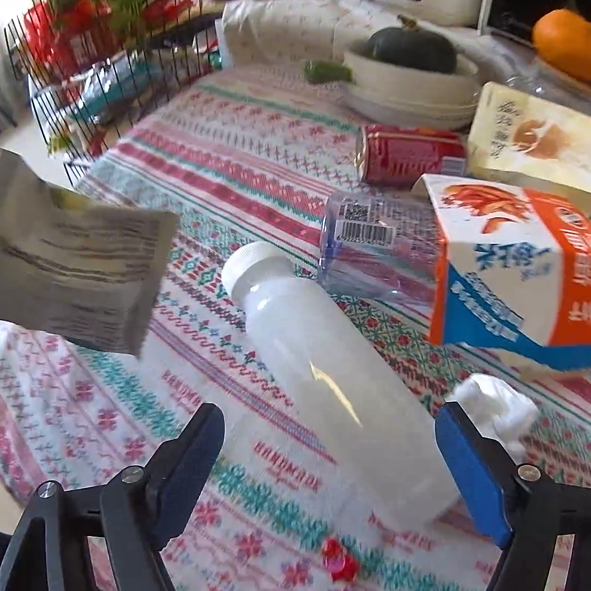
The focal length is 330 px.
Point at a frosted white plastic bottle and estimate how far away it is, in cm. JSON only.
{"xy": [329, 372], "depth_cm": 13.9}
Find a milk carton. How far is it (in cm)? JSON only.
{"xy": [527, 266], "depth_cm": 14.7}
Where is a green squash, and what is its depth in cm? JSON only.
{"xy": [412, 47], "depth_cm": 24.1}
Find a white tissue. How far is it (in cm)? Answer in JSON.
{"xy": [495, 404], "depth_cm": 13.3}
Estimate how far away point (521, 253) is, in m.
0.145
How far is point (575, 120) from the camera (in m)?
0.176
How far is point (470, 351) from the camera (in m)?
0.191
